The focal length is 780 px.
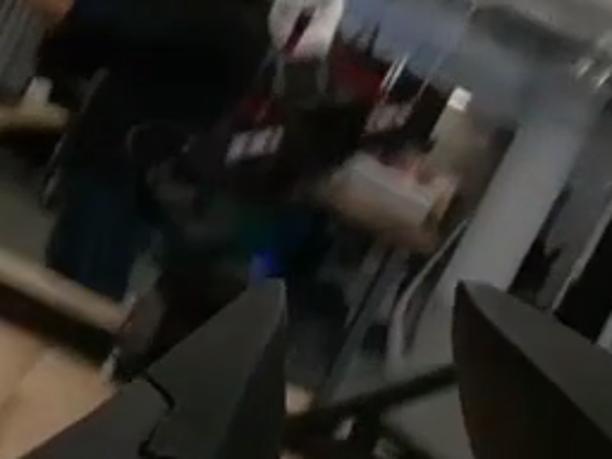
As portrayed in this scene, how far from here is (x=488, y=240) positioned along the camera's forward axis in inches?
185.09

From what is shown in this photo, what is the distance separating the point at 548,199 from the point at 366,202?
249.8 cm

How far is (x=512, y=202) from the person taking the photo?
4.664 m

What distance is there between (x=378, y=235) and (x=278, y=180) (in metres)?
1.922

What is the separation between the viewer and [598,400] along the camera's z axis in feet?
0.233

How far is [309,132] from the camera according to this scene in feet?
2.045

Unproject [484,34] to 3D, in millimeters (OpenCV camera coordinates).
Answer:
(1043, -1144, 4474)

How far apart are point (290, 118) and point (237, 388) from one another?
1.854ft

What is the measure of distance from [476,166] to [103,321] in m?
4.017

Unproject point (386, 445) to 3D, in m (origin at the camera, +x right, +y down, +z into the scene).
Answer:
(0.093, 0.251, 0.916)

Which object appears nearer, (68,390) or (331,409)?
(68,390)

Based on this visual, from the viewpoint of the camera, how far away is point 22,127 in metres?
1.995

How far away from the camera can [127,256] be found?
6.517 ft

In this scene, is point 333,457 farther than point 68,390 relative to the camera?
Yes

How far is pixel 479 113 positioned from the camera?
4555 millimetres

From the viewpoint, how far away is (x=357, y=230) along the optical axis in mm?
2605

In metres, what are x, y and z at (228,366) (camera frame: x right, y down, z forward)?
(-0.008, 0.013, 0.077)

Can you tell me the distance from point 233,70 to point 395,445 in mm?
1052

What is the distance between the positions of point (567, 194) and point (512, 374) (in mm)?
4819

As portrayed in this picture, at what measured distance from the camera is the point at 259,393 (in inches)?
3.10
